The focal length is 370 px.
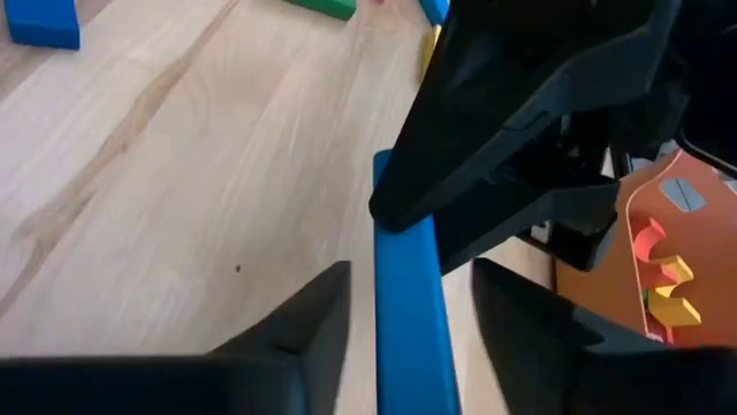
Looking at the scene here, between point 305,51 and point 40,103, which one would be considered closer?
point 40,103

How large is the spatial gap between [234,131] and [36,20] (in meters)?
0.093

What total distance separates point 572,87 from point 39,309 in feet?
0.639

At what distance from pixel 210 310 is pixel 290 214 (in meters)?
0.067

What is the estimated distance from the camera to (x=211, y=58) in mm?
220

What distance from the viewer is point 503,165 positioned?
0.448 feet

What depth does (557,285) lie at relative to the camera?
1.084 feet

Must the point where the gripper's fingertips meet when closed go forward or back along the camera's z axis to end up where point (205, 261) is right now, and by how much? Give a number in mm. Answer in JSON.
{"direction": "forward", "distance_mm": 71}

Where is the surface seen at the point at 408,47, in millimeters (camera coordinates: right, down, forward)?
(34, -147, 339)

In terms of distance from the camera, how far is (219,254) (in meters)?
0.185

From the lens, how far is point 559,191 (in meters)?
0.125

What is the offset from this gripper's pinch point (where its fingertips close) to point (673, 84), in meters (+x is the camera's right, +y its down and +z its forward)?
(0.084, -0.057, 0.007)

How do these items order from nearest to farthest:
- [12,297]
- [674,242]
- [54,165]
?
[12,297] < [54,165] < [674,242]

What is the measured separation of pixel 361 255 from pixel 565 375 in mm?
176

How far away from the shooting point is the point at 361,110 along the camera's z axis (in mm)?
277

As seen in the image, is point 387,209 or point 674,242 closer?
point 387,209

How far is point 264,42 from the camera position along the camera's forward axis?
0.808 feet

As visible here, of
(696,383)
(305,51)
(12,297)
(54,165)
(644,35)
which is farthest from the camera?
(305,51)

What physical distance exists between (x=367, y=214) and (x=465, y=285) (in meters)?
0.095

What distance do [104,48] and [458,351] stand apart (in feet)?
0.887

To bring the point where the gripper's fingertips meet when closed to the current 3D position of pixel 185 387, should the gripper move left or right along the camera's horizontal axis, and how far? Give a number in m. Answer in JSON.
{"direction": "left", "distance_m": 0.029}

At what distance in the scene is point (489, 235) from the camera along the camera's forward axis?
0.118m

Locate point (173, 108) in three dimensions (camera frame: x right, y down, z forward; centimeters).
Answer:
(-10.4, -5.3, 19.6)

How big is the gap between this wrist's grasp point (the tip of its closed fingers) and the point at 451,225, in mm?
23

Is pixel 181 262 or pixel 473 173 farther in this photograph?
pixel 181 262

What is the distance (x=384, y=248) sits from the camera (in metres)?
0.092

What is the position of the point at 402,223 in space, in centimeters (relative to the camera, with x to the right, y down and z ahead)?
(0.8, 0.4, 9.3)
